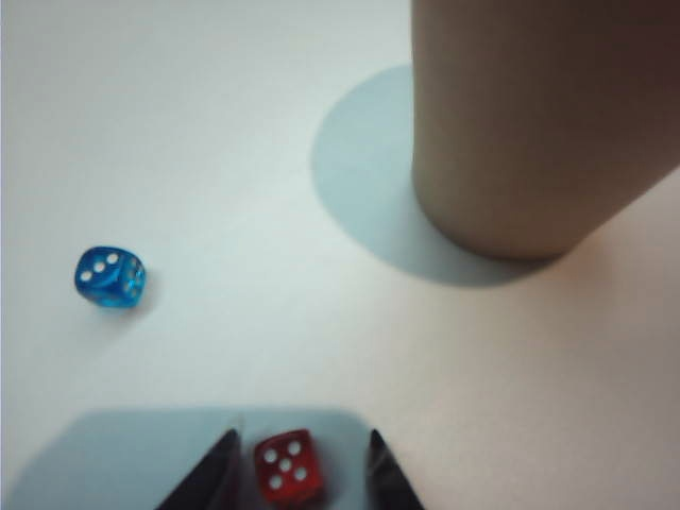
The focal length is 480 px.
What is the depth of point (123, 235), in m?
0.130
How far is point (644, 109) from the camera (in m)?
0.065
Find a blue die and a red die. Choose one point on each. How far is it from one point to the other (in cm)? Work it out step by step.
Blue die: pixel (109, 273), depth ≈ 11.1 cm
Red die: pixel (287, 464), depth ≈ 9.5 cm
Offset across the image ≈ 5.6 cm
Depth offset = 11.1 − 9.5 = 1.6 cm
Straight-line distance = √(offset across the image² + depth offset²) = √(5.6² + 1.6²) = 5.8 cm
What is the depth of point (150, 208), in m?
0.134
